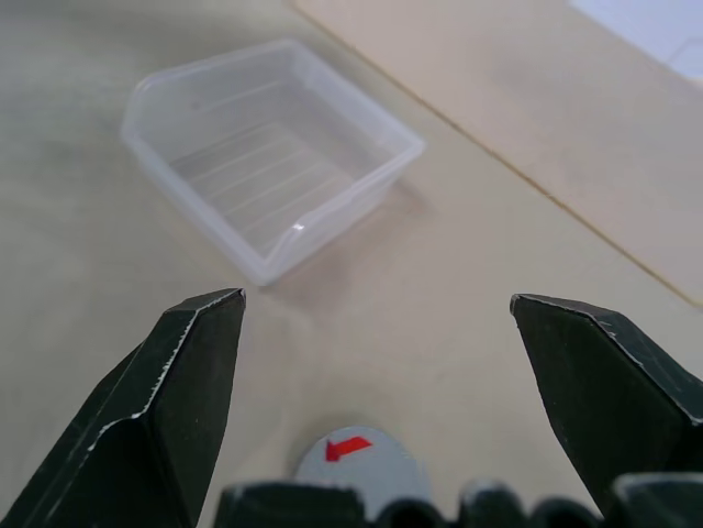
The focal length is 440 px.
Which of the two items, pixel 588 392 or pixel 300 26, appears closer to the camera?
pixel 588 392

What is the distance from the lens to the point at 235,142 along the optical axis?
24.2 centimetres

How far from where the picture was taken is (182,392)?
0.217 ft

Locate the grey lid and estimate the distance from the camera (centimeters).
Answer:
(357,468), 15.5 centimeters

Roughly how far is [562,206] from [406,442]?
215 mm

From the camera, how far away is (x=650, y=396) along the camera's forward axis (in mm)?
62

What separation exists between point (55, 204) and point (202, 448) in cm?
16.1

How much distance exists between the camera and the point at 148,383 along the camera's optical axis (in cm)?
6.1

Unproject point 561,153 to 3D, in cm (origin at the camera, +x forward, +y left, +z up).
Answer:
(33.6, -16.9, 8.6)

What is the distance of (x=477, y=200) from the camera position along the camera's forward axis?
0.895 ft

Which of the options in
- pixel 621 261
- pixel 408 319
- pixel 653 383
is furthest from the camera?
pixel 621 261

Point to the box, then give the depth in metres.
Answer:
[274, 153], 0.248 metres

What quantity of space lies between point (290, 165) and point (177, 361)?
19.4 cm

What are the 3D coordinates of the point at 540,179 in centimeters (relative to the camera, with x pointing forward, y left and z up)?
(30.7, -13.9, 6.0)

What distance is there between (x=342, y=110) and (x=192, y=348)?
9.57 inches

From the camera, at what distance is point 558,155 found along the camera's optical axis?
0.332 metres

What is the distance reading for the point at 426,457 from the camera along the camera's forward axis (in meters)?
0.164

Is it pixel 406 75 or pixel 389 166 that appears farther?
pixel 406 75

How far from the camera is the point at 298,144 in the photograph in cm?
25.8
